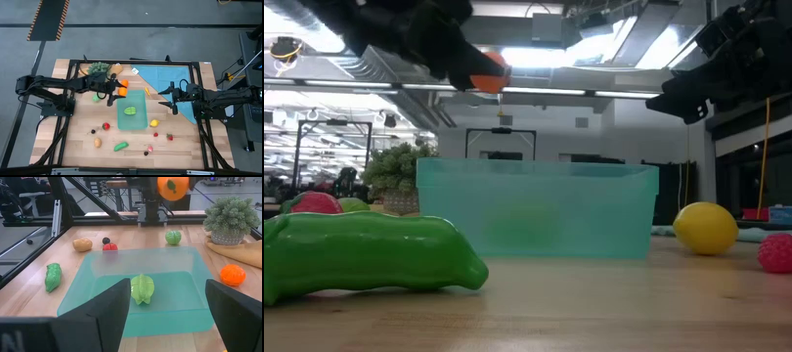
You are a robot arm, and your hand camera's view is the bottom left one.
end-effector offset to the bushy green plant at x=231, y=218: right by 19.4 centimeters; up by 2.1 centimeters; forward by 33.1 centimeters
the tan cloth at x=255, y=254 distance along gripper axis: 30.5 centimeters
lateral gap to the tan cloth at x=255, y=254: right by 26.2 centimeters
